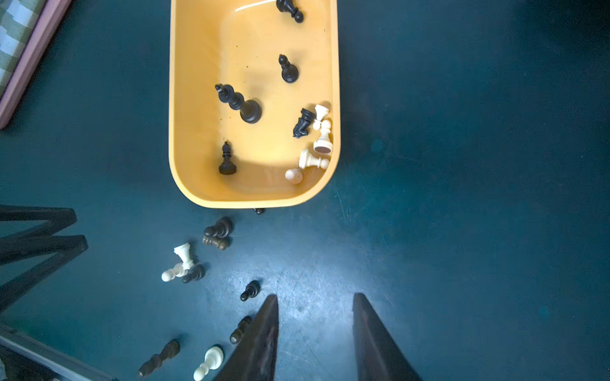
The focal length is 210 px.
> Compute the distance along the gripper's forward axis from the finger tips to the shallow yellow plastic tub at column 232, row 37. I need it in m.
0.260 metres
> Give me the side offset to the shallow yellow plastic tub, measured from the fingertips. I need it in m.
0.100 metres to the left
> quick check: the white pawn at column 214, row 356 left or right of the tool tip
left
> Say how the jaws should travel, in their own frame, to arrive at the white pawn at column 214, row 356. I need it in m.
0.111 metres to the left / 0.191 metres down / 0.079 metres forward
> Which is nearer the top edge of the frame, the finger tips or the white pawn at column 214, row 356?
the finger tips
